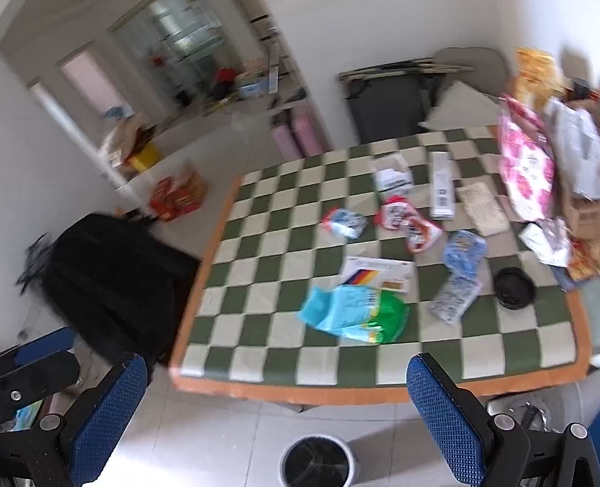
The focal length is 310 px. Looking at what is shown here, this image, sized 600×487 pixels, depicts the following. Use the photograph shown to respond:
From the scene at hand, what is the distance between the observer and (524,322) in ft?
1.422

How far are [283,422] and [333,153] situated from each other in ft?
3.519

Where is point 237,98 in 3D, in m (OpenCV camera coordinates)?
(-0.811, -1.986, 3.872)

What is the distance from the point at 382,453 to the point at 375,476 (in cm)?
9.9

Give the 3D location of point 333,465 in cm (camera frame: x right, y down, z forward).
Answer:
(13.1, 76.1, 87.4)

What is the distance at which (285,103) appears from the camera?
316.3 centimetres

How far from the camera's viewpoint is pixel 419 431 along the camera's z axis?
952 mm

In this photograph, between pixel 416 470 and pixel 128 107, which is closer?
pixel 416 470

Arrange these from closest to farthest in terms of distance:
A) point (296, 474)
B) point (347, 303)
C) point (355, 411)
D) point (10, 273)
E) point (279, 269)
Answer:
1. point (347, 303)
2. point (279, 269)
3. point (296, 474)
4. point (355, 411)
5. point (10, 273)

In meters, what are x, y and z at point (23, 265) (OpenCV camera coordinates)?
(-1.985, 0.116, 1.592)

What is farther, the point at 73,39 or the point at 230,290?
the point at 73,39

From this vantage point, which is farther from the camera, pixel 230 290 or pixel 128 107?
pixel 128 107

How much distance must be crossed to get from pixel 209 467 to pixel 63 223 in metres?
2.115

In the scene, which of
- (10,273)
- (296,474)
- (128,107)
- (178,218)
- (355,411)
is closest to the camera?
(296,474)

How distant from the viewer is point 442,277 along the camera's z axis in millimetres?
558

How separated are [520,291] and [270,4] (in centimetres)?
146.0

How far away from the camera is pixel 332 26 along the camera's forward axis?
1175mm

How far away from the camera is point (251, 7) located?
3114 mm

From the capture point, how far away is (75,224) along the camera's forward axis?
1.014 meters

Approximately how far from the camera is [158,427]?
1322mm

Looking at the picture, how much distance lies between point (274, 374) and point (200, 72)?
477.2 centimetres

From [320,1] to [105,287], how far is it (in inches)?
59.20

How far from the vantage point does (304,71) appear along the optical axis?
4.598 feet
